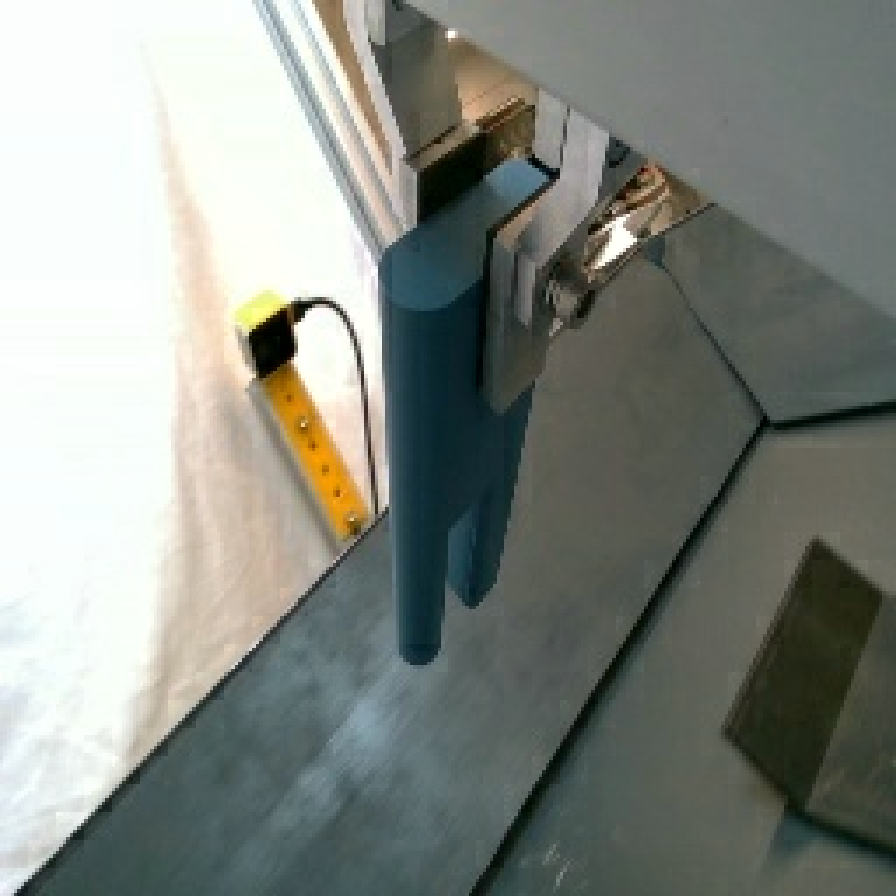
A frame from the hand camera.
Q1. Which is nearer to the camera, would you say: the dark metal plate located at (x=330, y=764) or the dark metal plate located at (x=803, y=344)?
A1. The dark metal plate located at (x=330, y=764).

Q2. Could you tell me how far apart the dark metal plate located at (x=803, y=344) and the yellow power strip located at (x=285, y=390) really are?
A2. Approx. 473 millimetres.

